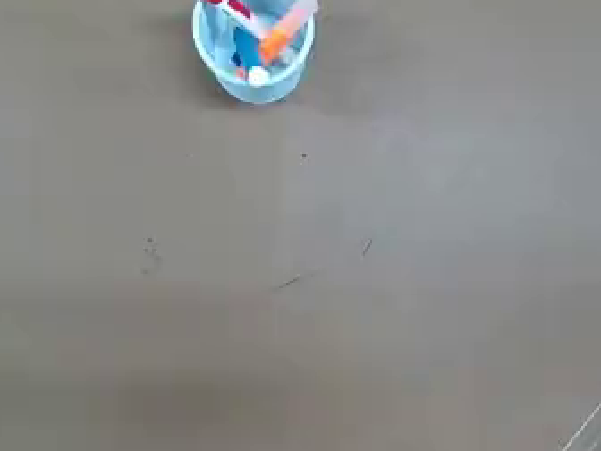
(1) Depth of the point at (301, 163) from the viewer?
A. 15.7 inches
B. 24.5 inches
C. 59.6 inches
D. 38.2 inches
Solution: B
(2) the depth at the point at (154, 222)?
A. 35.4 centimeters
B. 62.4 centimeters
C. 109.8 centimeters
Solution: B
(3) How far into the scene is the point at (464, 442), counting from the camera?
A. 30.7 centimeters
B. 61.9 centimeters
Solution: B
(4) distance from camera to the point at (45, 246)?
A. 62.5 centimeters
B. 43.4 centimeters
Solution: A
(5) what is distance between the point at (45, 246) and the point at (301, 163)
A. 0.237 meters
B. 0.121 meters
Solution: A
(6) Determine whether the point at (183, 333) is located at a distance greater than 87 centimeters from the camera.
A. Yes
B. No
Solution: B
